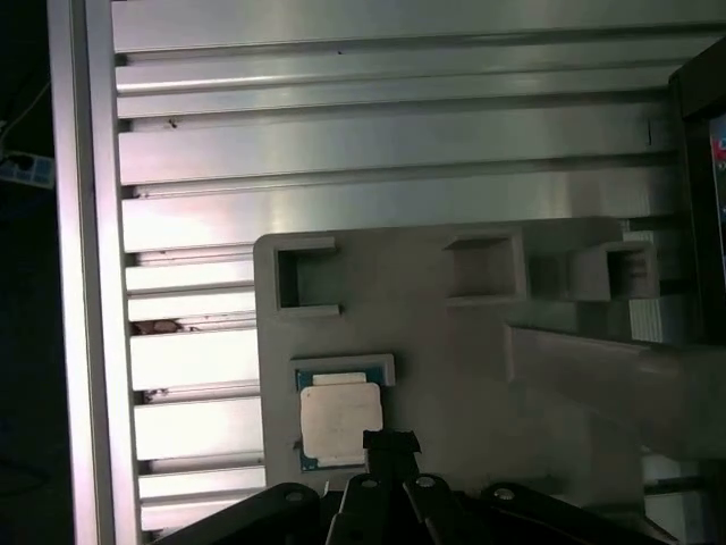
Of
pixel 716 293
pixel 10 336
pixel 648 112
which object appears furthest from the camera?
pixel 10 336

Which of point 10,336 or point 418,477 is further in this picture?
point 10,336

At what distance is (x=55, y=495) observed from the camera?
103.8 centimetres

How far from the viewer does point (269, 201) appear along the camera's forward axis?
26.3 cm

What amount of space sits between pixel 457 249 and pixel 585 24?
0.537 feet

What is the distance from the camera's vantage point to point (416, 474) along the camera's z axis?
0.408 feet

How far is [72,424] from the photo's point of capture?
25.3cm

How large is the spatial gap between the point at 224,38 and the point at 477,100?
157 mm

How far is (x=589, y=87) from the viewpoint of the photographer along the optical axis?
0.898ft

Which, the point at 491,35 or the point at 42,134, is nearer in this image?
the point at 491,35

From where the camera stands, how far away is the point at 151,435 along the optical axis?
256 millimetres

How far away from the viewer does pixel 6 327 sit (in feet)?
3.391

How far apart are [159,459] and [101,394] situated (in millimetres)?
50

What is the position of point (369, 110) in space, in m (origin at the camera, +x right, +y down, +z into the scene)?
(0.004, -0.100, 0.268)

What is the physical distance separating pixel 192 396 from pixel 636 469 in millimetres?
264

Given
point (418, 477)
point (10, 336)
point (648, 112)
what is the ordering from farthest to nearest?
1. point (10, 336)
2. point (648, 112)
3. point (418, 477)

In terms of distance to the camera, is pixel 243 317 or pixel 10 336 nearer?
pixel 243 317

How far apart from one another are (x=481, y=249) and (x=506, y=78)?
0.107m

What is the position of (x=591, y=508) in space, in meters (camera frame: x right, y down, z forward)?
(0.134, 0.134, 0.259)

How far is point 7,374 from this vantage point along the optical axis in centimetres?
103.2

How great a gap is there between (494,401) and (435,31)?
22.4 centimetres

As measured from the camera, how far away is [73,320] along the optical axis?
0.255 m

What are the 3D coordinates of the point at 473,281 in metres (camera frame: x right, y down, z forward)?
(0.064, 0.002, 0.259)
